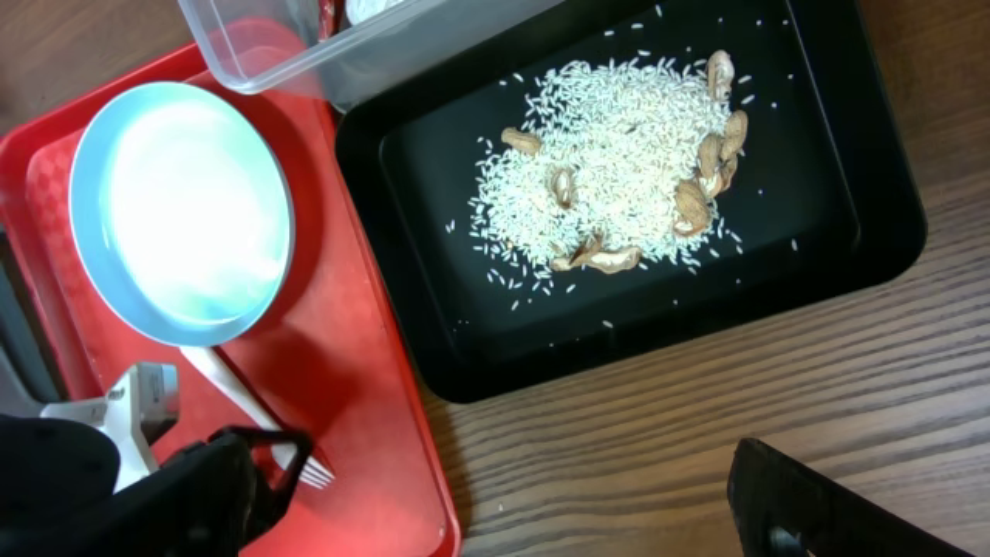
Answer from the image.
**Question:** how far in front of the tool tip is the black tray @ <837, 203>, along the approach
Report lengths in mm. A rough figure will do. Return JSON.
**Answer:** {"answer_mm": 192}

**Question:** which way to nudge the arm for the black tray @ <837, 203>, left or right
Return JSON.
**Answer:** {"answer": "right"}

